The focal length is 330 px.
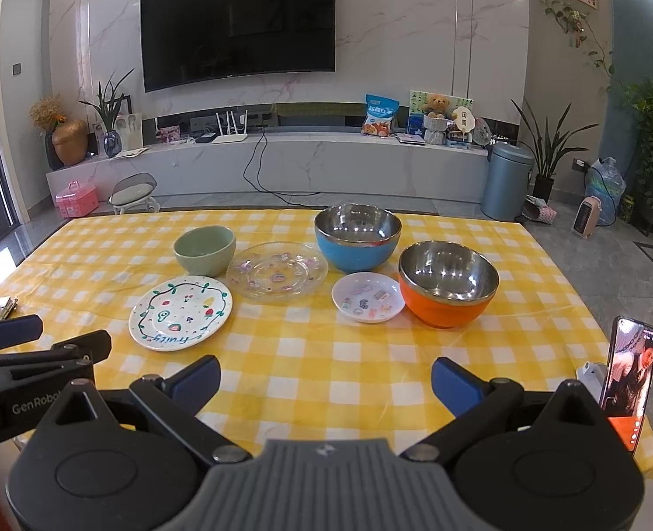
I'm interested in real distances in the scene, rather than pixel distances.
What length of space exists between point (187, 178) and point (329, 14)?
1270 mm

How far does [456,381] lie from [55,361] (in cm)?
17.0

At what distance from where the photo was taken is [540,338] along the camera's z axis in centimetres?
36.6

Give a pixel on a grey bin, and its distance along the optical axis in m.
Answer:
[507,181], 1.480 m

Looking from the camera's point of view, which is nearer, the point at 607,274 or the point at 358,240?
the point at 358,240

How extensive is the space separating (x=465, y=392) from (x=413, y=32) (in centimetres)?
200.8

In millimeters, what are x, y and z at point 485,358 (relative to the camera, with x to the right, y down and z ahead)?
(190, 109, 346)

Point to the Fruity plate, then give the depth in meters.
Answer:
(182, 312), 0.407 meters

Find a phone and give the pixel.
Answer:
(630, 380)

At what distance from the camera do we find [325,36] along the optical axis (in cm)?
147.2

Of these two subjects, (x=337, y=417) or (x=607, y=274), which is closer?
(x=337, y=417)

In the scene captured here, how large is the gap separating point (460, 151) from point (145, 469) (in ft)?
6.22

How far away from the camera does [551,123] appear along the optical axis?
1635 mm

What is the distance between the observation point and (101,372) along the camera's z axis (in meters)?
0.32

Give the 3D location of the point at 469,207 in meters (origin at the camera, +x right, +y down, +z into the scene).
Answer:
(0.812, -0.340, 1.730)

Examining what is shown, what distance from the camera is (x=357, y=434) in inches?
10.86

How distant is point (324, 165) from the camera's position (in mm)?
1751

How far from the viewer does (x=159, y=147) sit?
1826mm

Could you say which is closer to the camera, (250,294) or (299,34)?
(250,294)

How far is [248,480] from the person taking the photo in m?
0.04

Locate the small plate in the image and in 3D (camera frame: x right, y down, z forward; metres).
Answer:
[368,302], at (0.056, 0.049, 0.430)
